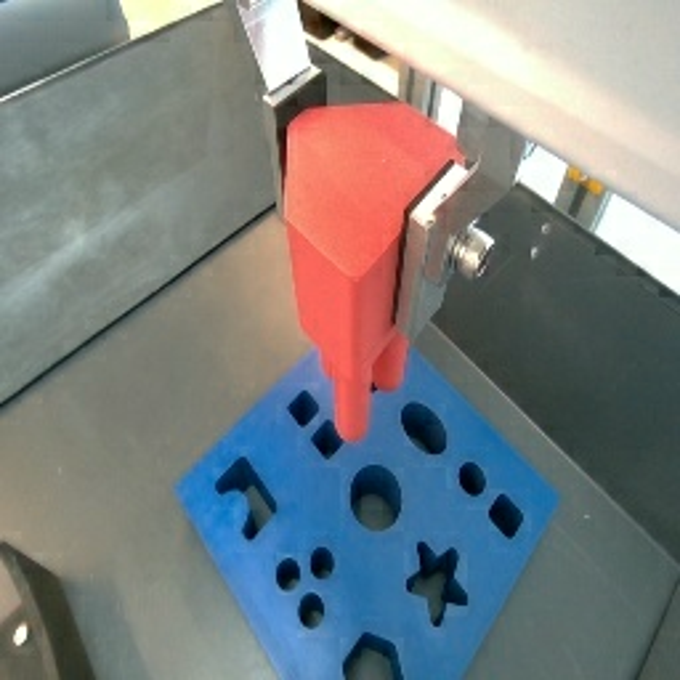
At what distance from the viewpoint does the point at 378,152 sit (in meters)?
0.127

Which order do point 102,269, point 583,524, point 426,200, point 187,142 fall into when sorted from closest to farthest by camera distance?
point 426,200 < point 583,524 < point 102,269 < point 187,142

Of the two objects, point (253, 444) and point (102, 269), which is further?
point (102, 269)

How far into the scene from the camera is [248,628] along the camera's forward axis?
1.126ft

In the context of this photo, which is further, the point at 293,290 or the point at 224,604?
the point at 293,290

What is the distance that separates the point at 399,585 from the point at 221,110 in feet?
1.679

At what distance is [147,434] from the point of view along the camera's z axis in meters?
0.426

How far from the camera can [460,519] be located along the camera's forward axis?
33.2 cm

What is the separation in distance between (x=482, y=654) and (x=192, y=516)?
24.9cm

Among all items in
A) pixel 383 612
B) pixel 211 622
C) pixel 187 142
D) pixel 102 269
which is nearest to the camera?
pixel 383 612

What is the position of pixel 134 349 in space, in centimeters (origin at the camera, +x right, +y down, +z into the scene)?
(-22.9, 0.8, 47.7)

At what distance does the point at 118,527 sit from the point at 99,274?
0.748 ft

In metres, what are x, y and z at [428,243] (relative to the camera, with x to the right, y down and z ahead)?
(0.025, -0.019, 0.109)

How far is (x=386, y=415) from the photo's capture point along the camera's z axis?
14.83 inches

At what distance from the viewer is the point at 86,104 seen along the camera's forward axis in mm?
482

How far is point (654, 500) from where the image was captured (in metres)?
0.361

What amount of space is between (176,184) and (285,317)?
0.668 ft

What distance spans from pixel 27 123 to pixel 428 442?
504 millimetres

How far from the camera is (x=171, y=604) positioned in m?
0.352

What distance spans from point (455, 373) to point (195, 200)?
37.3 centimetres

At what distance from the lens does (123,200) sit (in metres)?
0.503

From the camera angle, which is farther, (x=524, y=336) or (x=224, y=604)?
(x=524, y=336)

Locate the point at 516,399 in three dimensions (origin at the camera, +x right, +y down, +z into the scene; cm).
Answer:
(19.4, 4.7, 43.5)
